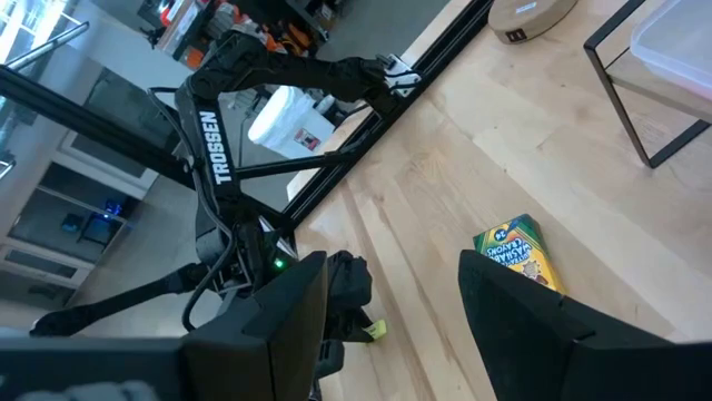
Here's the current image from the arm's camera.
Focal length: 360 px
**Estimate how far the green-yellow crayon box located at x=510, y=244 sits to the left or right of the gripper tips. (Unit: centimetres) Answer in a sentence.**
Lining my fingers up with the green-yellow crayon box located at x=510, y=244 takes a sideways move of 16.1 cm to the right.

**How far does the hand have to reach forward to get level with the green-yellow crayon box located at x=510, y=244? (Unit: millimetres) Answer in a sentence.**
The forward distance from the fingertips along the tool axis to the green-yellow crayon box located at x=510, y=244 is 267 mm.

